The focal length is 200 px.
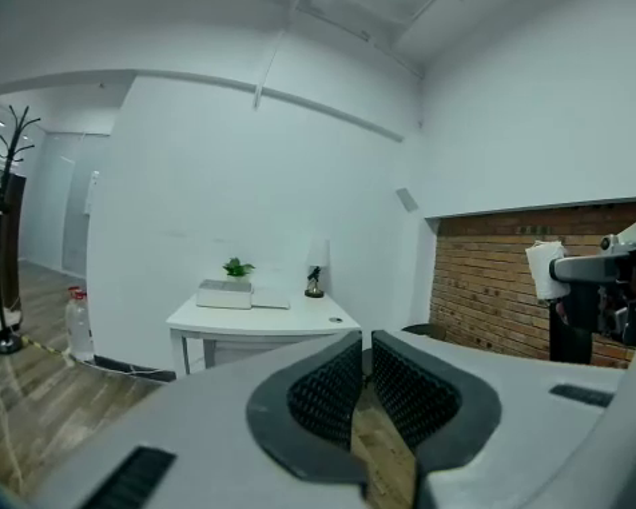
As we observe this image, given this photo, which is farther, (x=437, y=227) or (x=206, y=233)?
(x=437, y=227)

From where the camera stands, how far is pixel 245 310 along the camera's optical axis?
989 mm

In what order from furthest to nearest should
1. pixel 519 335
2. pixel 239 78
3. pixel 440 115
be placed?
pixel 440 115 > pixel 239 78 > pixel 519 335

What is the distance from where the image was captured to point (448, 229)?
1443 mm

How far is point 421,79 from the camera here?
1523 millimetres

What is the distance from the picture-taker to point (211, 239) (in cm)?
130.2

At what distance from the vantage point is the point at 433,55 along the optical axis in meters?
1.285

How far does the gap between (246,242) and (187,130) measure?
89.2 centimetres

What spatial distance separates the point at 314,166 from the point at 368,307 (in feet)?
3.963

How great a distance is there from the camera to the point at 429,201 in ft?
4.847

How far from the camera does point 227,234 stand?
4.344 feet

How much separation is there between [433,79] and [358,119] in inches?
40.27

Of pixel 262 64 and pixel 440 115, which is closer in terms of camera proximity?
pixel 262 64

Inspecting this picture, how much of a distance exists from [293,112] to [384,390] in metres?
1.707

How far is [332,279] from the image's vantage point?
1.529 m

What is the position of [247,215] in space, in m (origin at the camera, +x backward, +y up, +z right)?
(-1.346, 0.252, -0.475)

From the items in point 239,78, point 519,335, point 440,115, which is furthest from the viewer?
point 440,115

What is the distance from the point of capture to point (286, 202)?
1.400m

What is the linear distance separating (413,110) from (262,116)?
56.18 inches

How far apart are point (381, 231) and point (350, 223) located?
288mm

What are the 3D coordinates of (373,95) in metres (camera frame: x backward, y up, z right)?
(-1.421, 1.410, 0.432)

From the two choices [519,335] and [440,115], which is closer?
[519,335]

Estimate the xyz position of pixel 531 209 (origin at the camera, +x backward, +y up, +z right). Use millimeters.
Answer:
(-729, 235, 1187)
